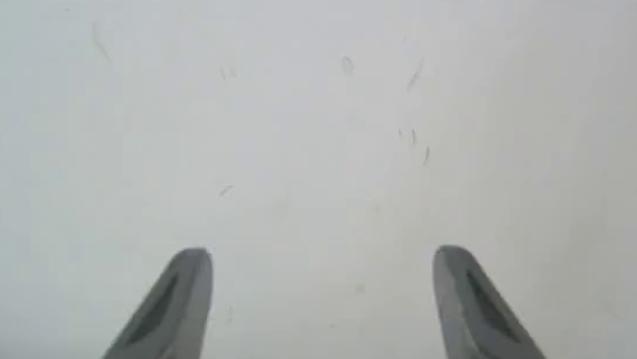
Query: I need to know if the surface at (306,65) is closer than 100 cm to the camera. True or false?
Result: True
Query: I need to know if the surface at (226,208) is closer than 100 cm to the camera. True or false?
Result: True
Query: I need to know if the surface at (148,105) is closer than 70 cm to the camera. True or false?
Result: True
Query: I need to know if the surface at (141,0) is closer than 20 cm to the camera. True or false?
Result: False
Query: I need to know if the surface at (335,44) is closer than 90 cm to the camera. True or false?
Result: True
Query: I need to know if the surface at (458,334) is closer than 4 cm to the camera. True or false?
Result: False
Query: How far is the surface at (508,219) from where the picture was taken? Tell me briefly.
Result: About 54.7 cm from the camera.
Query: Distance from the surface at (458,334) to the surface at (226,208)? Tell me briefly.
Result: The distance is about 42.3 cm.
